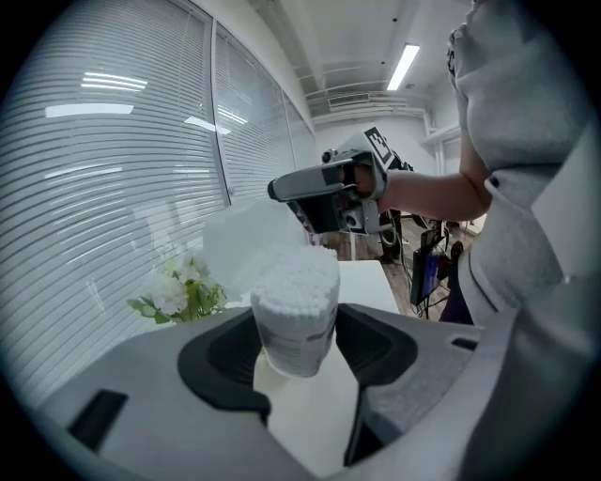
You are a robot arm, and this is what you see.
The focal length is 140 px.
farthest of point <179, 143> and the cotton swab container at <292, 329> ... Point <179, 143>
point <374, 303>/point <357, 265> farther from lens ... Point <357, 265>
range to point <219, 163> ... 526 millimeters
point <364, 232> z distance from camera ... 188 millimeters
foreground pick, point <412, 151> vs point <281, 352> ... Point <281, 352>
